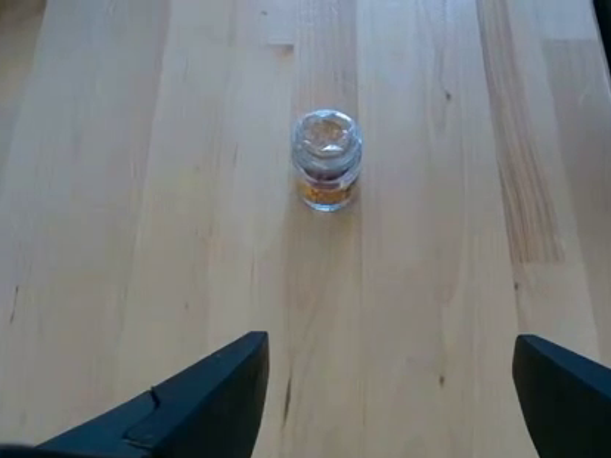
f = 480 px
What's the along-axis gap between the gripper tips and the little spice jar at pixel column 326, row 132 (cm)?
17.7 centimeters forward.
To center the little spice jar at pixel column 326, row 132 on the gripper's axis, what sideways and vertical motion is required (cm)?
You'd move 2.1 centimeters to the left and 3.7 centimeters up.
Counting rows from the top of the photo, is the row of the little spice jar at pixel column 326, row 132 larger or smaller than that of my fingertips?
The row number is smaller for the little spice jar at pixel column 326, row 132.
